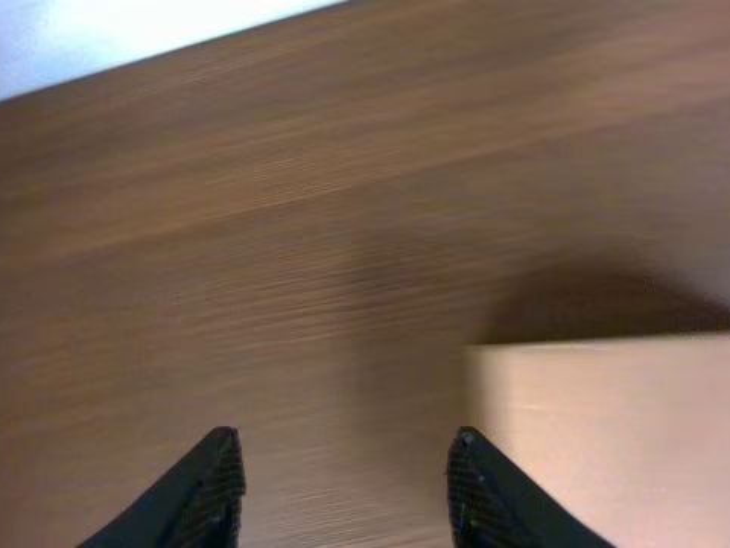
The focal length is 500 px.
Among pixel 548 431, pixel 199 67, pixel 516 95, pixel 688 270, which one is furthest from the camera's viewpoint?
pixel 199 67

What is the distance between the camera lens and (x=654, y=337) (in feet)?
1.06

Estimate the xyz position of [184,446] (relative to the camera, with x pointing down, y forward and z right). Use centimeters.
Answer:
(12.3, 34.7, -12.9)

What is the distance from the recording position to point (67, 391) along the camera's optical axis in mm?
362

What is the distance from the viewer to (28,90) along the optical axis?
40.1cm

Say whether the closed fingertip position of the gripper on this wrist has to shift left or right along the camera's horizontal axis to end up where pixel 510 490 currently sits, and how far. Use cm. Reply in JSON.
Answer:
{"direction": "right", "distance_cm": 2.3}

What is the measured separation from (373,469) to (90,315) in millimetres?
239

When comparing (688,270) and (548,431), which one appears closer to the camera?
(548,431)

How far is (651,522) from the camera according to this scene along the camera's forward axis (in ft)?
0.67

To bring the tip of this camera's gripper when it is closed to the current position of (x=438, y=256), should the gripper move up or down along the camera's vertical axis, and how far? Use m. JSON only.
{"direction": "up", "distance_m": 0.046}

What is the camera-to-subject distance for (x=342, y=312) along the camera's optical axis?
1.142 feet

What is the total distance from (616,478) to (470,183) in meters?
0.21

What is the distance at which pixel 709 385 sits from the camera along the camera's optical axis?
0.720ft

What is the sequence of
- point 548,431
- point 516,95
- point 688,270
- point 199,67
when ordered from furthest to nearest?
point 199,67, point 516,95, point 688,270, point 548,431

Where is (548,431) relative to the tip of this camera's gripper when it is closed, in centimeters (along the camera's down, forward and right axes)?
(3.6, 12.6, 8.5)

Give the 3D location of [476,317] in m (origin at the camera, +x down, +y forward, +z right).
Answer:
(0.029, 0.338, 0.076)

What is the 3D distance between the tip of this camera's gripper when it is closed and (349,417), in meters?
0.25

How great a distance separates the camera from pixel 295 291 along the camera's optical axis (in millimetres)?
354

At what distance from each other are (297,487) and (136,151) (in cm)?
28.0

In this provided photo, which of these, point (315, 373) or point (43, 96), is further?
point (43, 96)

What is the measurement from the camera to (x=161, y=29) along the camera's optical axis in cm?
37.6

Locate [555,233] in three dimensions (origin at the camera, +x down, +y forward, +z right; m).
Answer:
(-0.028, 0.340, 0.130)

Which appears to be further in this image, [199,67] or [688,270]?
[199,67]

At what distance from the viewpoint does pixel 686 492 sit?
20.5 cm

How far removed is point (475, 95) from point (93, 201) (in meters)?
0.30

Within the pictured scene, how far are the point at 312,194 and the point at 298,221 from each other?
0.02 m

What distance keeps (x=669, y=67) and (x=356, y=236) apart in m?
0.25
